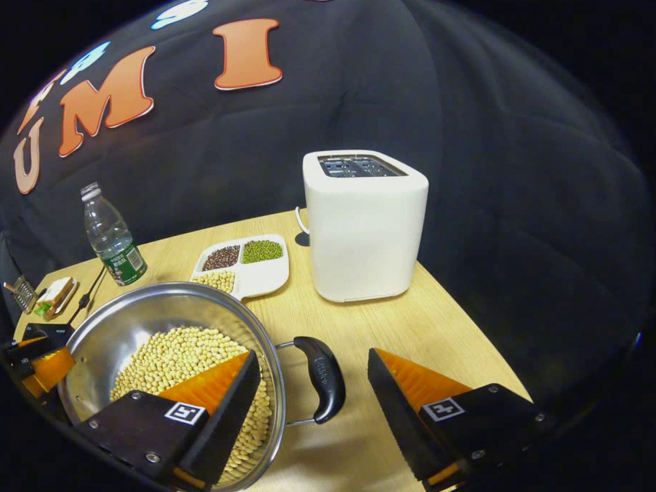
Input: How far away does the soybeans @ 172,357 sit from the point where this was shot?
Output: 16.7cm.
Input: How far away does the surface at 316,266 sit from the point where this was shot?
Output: 23.2cm.
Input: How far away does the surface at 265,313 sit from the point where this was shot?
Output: 24.6cm.
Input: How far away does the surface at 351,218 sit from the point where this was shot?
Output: 19.1cm.
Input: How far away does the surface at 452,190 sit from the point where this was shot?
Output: 55.1cm.
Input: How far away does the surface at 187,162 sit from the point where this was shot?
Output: 43.0cm.
